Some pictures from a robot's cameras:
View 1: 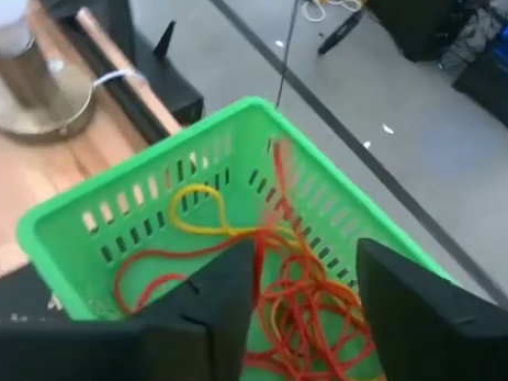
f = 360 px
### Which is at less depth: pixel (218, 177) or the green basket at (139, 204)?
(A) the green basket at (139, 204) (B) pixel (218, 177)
(A)

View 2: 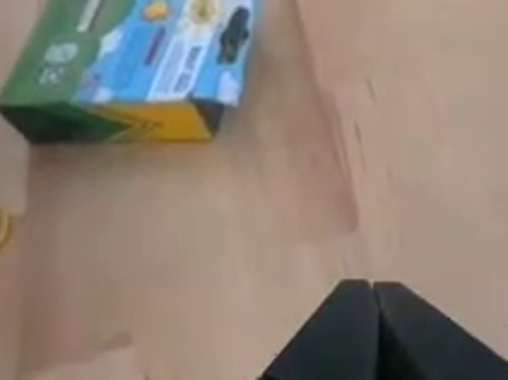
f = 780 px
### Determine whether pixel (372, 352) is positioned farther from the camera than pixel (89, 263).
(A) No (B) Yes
(A)

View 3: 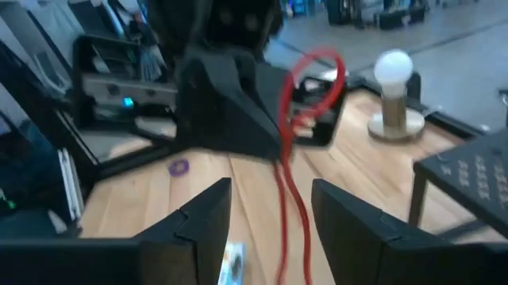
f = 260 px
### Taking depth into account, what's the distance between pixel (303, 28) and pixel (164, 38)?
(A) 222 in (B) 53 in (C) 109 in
(A)

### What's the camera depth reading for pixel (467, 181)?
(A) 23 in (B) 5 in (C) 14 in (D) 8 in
(D)

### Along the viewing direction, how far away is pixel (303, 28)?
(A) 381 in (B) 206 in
(B)

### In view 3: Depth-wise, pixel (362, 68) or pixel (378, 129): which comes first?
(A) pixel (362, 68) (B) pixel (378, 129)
(B)

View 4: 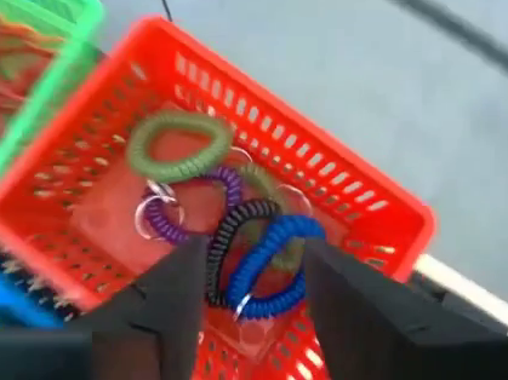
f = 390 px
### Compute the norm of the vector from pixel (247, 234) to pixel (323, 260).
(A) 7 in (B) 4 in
(B)

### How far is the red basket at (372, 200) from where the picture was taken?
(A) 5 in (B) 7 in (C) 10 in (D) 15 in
(B)

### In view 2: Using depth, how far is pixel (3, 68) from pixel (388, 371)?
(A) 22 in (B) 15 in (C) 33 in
(B)

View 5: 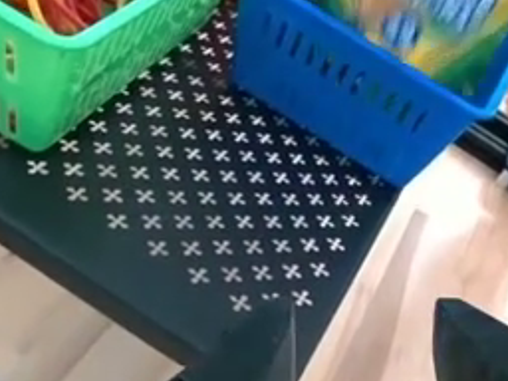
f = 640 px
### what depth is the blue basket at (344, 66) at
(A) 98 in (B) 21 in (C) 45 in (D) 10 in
(D)

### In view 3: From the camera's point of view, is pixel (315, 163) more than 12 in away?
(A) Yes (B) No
(A)

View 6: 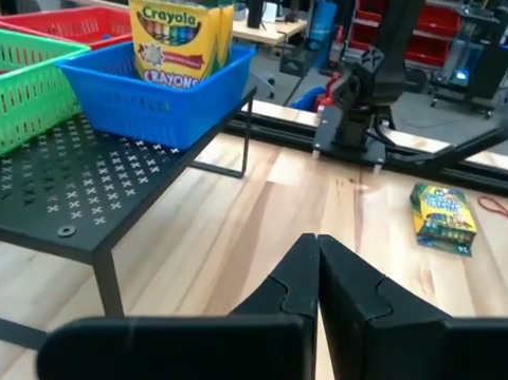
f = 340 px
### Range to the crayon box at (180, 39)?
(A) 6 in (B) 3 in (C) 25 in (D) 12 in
(D)

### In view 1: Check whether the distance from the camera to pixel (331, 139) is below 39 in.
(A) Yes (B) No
(B)

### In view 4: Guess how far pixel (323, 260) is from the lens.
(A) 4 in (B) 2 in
(A)

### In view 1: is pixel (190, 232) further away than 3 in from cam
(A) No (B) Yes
(B)

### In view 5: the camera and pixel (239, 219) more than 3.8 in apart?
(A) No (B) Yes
(B)

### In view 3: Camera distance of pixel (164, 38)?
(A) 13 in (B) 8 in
(B)

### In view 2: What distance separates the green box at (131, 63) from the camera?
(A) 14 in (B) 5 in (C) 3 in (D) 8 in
(A)

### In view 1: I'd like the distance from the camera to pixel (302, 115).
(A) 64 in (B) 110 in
(A)

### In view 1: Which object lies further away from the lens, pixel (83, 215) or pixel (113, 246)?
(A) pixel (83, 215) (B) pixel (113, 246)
(B)

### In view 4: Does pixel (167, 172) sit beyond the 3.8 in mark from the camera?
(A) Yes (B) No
(A)

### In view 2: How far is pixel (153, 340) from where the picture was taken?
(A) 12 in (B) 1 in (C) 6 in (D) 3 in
(A)

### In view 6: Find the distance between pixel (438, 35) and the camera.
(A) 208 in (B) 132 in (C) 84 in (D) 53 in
(B)

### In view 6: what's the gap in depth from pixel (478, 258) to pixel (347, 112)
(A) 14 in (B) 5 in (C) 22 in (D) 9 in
(B)

